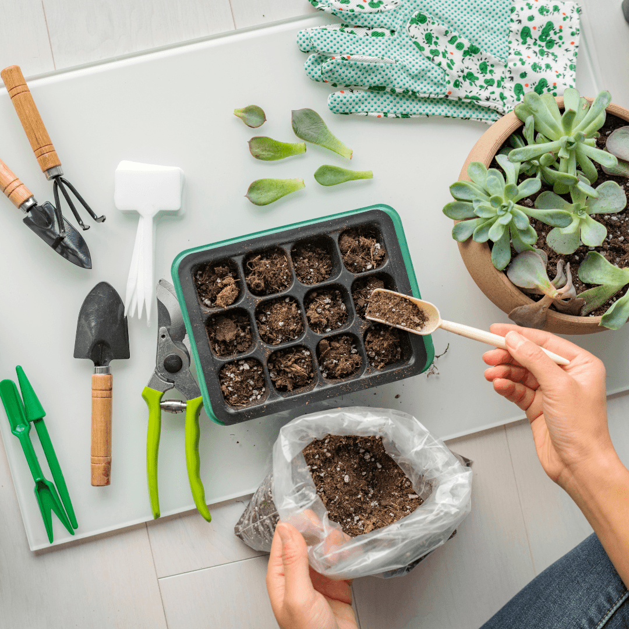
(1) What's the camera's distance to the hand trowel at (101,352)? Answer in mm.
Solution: 587 millimeters
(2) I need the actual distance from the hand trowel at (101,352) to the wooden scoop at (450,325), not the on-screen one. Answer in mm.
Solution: 296 millimeters
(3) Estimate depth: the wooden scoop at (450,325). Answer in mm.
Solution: 531 millimeters
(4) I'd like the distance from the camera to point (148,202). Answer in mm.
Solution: 588 millimeters
